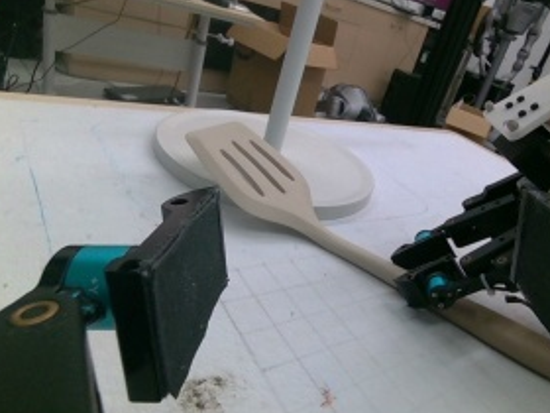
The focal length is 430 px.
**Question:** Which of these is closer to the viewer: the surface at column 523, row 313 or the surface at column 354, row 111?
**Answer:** the surface at column 523, row 313

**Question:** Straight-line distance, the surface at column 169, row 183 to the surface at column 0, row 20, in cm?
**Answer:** 244.0 centimetres

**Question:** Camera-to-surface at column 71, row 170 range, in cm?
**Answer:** 32.1 centimetres

